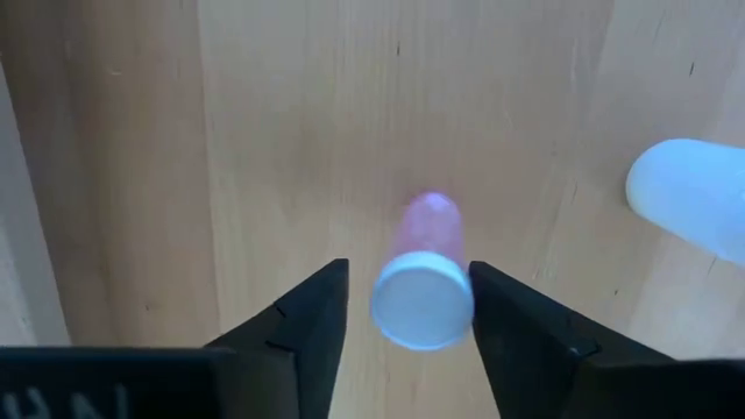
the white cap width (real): 2.4 cm
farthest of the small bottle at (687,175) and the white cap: the small bottle
